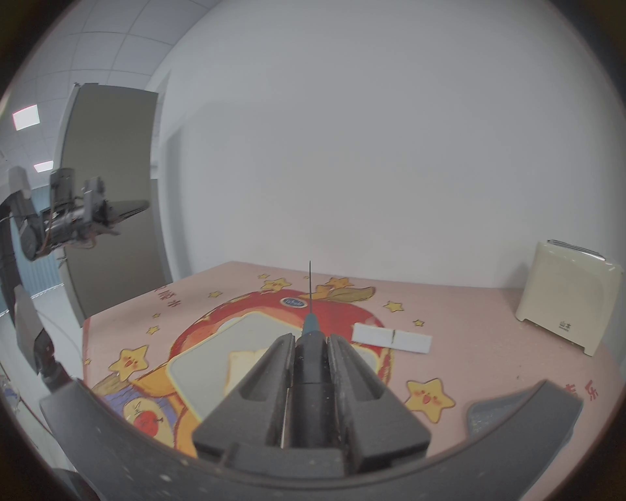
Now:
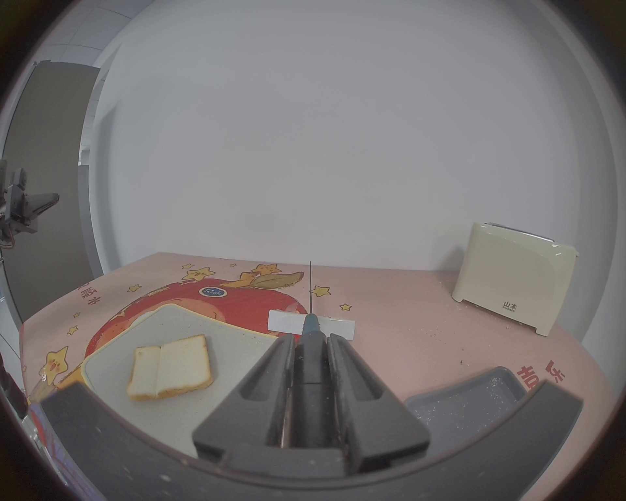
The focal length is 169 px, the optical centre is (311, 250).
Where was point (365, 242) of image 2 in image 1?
[434, 259]
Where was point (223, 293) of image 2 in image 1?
[303, 304]
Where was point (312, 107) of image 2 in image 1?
[379, 128]
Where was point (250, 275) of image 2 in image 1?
[325, 288]
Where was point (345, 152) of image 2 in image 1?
[414, 171]
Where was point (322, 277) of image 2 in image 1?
[394, 293]
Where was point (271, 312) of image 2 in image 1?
[356, 325]
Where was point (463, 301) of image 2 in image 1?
[524, 321]
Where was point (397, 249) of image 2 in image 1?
[465, 266]
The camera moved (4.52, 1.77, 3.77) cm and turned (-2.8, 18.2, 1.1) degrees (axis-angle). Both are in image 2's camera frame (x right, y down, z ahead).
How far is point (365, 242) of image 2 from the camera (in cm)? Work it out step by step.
In image 1: (434, 259)
Lens distortion: too large to triangulate
Depth ≈ 41.7 cm
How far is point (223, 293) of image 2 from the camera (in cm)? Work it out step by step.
In image 1: (303, 304)
Lens distortion: too large to triangulate
Depth ≈ 30.7 cm
